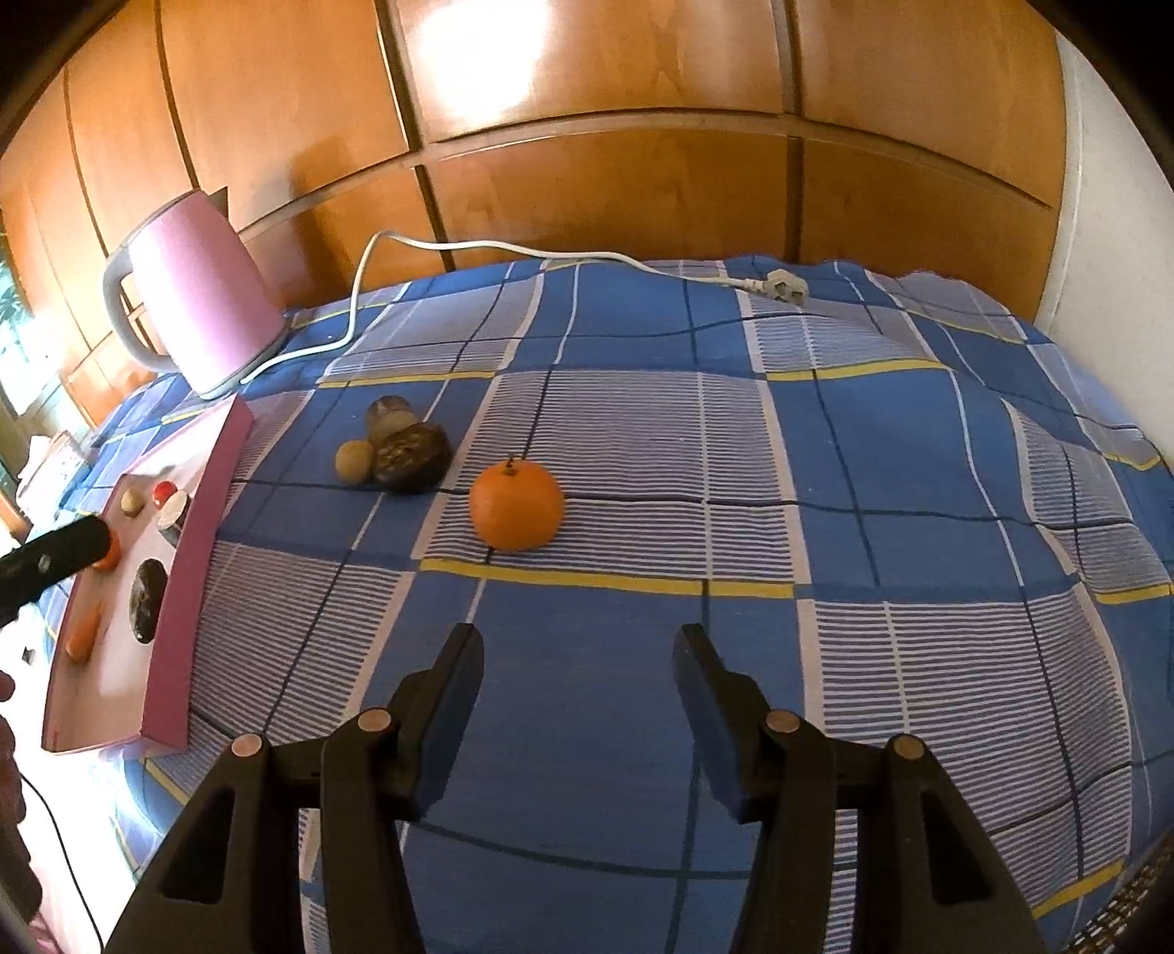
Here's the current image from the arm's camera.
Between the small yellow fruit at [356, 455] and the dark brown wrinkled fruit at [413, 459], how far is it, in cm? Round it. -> ~4 cm
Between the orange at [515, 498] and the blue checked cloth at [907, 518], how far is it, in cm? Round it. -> ~19 cm
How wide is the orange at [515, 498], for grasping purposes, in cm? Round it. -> ~4 cm
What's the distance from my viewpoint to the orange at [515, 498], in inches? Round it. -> ~7 in
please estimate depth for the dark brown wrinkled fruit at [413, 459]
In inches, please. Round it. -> ~9 in
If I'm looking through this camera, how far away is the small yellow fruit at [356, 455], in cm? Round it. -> ~23 cm
